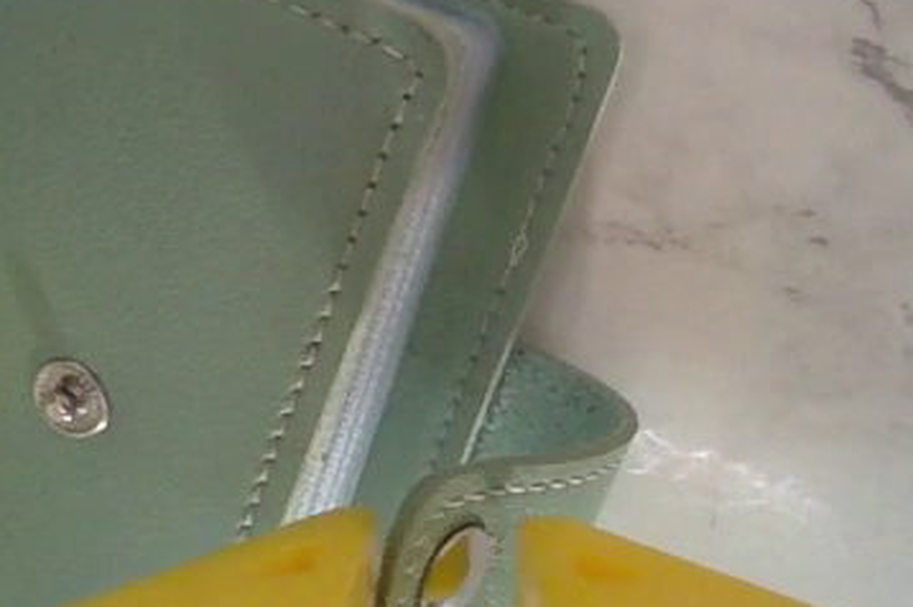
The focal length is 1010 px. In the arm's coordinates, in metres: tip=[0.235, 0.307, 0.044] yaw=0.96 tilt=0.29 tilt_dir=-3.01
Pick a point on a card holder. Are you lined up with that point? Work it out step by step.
Card holder: pixel (138, 144)
Spot straight below the gripper: (449, 564)
Error right in the picture ≈ -0.030 m
Error up in the picture ≈ 0.039 m
Picture right, in the arm's axes = (cos(yaw), sin(yaw)) = (cos(0.96), sin(0.96)) = (0.574, 0.819)
Picture up, in the arm's axes = (-sin(yaw), cos(yaw)) = (-0.819, 0.574)
Move = error right × picture right + error up × picture up = -0.030 × (0.574, 0.819) + 0.039 × (-0.819, 0.574) = (-0.049, -0.002) m
Target = tip + move = (0.235, 0.307) + (-0.049, -0.002) = (0.186, 0.305) m
Length of the move = √((-0.049)² + (-0.002)²) = 0.049 m
Lined up (within 0.02 m)? 0.049 ≥ 0.02, so no
